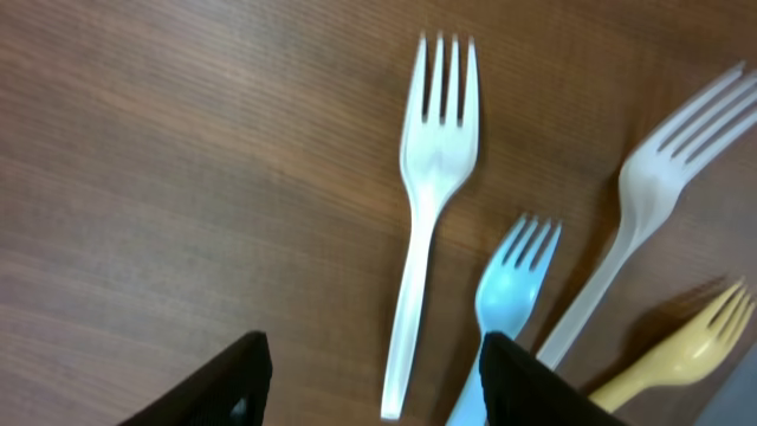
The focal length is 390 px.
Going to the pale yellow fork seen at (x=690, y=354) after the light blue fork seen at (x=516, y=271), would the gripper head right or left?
Right
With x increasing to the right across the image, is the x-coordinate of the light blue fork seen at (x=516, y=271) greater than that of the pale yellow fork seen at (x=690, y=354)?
No
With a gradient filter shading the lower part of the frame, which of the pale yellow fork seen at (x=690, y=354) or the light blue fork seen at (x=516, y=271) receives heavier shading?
The pale yellow fork
